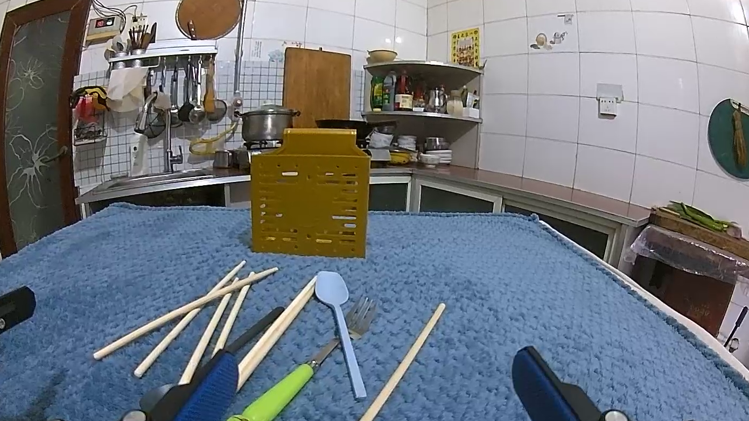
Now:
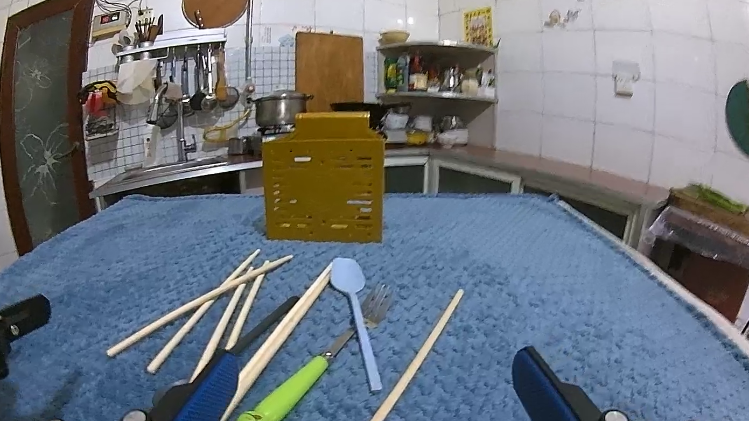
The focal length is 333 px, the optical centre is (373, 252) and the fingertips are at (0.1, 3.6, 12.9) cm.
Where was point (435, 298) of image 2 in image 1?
[417, 312]
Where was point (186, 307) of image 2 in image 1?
[172, 313]
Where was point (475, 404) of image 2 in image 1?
[458, 411]
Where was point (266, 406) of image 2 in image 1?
[253, 411]
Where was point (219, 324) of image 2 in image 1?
[205, 332]
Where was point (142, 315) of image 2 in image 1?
[128, 320]
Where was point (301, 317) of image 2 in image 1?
[287, 327]
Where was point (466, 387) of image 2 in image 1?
[449, 396]
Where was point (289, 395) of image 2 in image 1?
[276, 401]
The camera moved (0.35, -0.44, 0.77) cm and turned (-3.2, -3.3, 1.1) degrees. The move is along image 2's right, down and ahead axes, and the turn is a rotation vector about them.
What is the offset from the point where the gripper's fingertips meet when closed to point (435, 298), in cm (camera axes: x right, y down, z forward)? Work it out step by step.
In image 1: (417, 312)
Lens distortion: small
Without the rotation = (417, 312) rotated by (3.2, 3.3, -1.1) degrees = (437, 292)
Shift in y = 292 - 298 = -6 px, too small to triangulate
Estimated depth ≈ 29.7 cm
Right of the camera = (x - centre x) × depth / focal length = (435 - 373) × 29.7 / 333 = 5.5 cm
Down from the camera = (y - centre y) × depth / focal length = (298 - 252) × 29.7 / 333 = 4.1 cm
From the fingertips = (right, down, depth) - fingertips = (5.5, 4.1, 29.7) - (0.1, 3.6, 12.9) = (5.4, 0.5, 16.8) cm
If I closed now, would that point be between the fingertips? no
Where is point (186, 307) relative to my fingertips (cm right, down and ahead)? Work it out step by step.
In image 1: (172, 313)
Lens distortion: too large to triangulate
Estimated depth ≈ 25.1 cm
Right of the camera ≈ -16.2 cm
Down from the camera ≈ 4.7 cm
From the fingertips = (right, down, depth) - fingertips = (-16.2, 4.7, 25.1) - (0.1, 3.6, 12.9) = (-16.3, 1.1, 12.2) cm
If I closed now, would that point be between the fingertips? no
